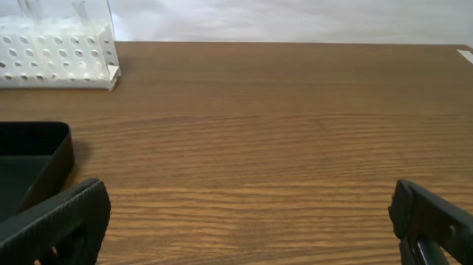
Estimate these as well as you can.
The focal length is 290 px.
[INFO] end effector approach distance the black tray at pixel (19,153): 0.159 m
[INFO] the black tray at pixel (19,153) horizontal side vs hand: left
